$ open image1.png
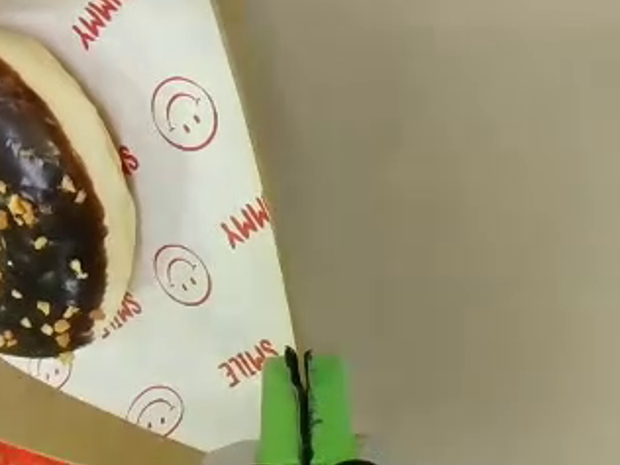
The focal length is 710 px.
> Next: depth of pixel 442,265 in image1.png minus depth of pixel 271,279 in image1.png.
20.1 cm.
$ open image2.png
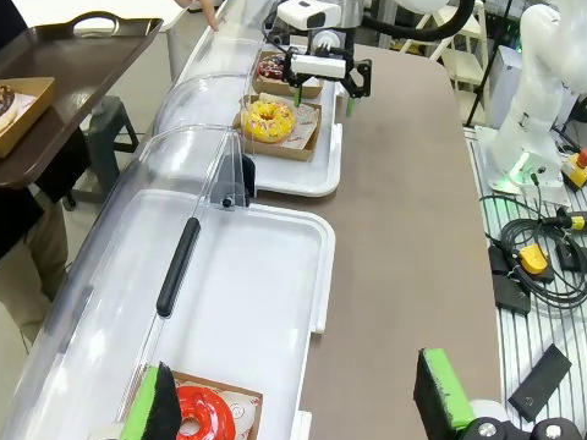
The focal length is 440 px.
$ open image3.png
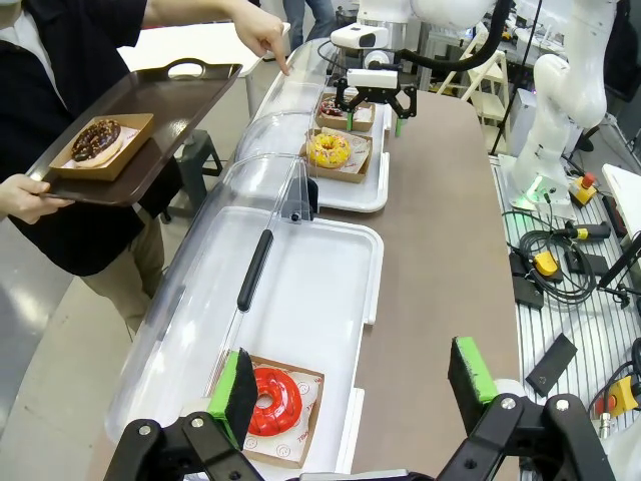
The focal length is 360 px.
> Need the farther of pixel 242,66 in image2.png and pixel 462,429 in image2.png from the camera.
Pixel 242,66 in image2.png.
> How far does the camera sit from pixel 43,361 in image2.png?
32.5 cm.
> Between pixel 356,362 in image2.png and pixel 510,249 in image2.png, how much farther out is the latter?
29.7 cm.
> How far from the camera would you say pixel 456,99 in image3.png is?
97.8 cm.
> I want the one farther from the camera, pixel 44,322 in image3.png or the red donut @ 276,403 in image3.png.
Pixel 44,322 in image3.png.
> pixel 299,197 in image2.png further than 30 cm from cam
Yep.
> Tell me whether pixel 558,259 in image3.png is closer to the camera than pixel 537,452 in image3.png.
Nope.
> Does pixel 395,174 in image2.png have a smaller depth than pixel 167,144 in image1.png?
Nope.
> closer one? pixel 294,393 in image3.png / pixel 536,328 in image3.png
Pixel 294,393 in image3.png.
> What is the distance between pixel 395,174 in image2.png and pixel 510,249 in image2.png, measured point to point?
30.2 cm.
